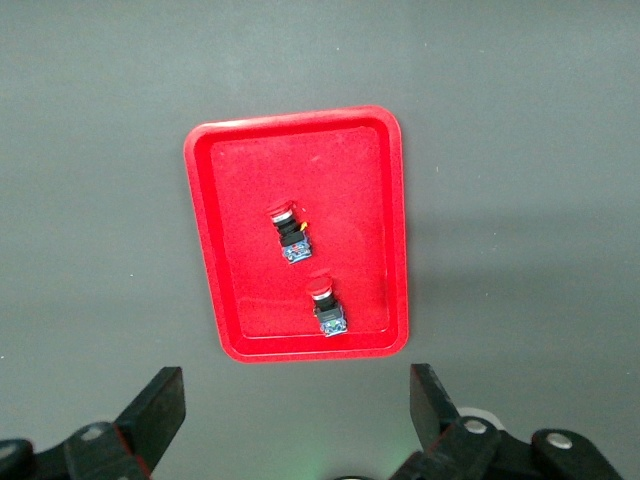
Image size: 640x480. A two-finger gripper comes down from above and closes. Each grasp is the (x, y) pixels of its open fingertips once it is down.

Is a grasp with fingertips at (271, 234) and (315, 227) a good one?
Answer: Yes

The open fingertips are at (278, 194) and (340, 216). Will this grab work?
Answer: No

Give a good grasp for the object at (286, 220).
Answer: [[273, 238], [311, 223]]

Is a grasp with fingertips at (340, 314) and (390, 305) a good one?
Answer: No

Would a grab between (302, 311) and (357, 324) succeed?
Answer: Yes

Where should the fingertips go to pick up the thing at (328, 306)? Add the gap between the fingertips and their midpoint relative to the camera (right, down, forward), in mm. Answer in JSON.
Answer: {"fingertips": [[307, 311], [347, 299]], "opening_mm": 60, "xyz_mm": [6, 86, 543]}

